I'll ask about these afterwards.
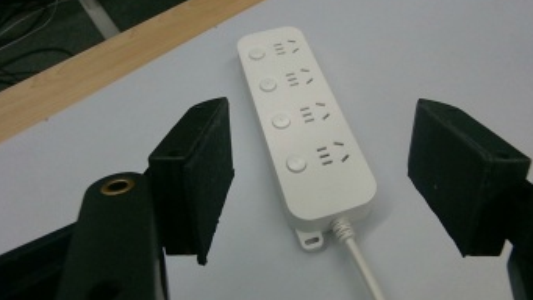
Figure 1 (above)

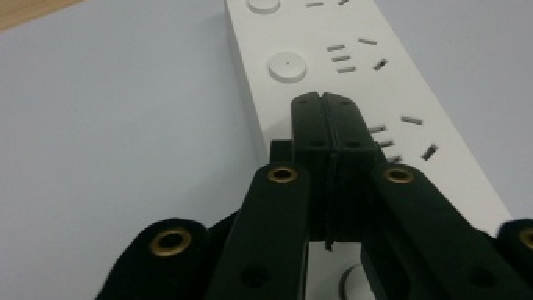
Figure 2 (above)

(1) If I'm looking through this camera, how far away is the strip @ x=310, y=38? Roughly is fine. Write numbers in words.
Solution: One hundred forty-four millimetres.
